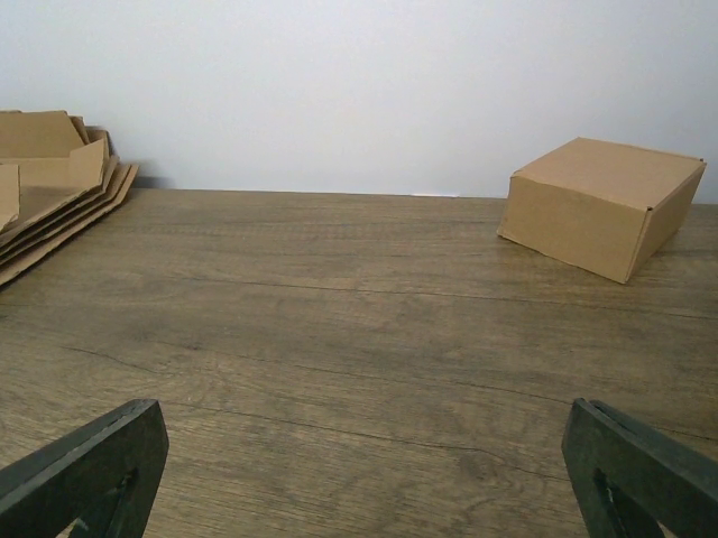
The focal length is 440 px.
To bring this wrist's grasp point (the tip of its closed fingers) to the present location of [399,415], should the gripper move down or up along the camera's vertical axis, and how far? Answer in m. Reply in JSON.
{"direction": "down", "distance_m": 0.045}

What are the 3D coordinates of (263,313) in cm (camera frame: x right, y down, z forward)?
(-6.8, 3.2, 31.6)

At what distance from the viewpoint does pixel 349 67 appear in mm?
422

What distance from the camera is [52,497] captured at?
63 mm

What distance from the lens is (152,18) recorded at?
1.416ft

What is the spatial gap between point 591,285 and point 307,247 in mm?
229

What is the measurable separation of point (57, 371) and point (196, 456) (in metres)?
0.129

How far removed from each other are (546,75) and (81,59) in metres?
0.482

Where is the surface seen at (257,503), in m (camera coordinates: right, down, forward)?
(-0.046, 0.109, 0.201)

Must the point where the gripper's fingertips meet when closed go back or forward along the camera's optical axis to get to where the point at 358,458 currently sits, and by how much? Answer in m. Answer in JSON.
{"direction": "forward", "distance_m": 0.122}

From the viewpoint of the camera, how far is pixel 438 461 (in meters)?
0.213

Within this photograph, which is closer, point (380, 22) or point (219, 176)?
point (380, 22)

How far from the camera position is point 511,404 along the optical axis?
23.8cm

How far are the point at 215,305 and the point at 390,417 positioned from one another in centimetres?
16.3

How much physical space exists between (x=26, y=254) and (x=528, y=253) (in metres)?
0.440

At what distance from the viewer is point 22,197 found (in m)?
0.473

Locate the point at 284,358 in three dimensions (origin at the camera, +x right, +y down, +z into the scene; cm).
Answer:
(-4.6, 5.7, 27.8)

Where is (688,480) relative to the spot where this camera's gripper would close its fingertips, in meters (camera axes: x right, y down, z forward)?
(0.045, -0.005, -0.035)

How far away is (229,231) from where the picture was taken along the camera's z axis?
0.422 meters

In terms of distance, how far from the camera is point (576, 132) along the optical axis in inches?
16.31

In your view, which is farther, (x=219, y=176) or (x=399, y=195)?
(x=219, y=176)

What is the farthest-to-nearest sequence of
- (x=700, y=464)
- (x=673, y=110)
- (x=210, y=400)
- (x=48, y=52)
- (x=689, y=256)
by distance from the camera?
(x=48, y=52) → (x=673, y=110) → (x=689, y=256) → (x=210, y=400) → (x=700, y=464)

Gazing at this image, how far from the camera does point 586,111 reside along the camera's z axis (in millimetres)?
402

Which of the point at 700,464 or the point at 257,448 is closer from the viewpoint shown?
the point at 700,464

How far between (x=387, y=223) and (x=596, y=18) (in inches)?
9.60

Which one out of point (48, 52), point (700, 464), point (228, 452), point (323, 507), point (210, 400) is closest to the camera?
point (700, 464)

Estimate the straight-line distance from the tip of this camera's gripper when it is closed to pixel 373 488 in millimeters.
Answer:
129
